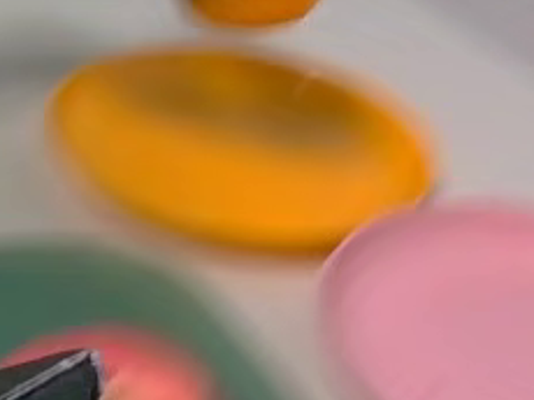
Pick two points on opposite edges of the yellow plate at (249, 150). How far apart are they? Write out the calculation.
Physical span: about 19.6 cm
Endpoints: (48, 116), (430, 182)
Apparent span = sqrt((430 - 48)^2 + (182 - 116)^2) = 388 px
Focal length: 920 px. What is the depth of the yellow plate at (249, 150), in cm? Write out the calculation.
Distance = focal length * physical span / apparent span = 920 * 19.6 / 388 = 46.5 cm
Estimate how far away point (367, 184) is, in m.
0.476
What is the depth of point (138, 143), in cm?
46.4
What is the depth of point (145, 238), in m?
0.403
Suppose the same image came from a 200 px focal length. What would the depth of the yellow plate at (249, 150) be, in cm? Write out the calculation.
Distance = focal length * physical span / apparent span = 200 * 19.6 / 388 = 10.1 cm
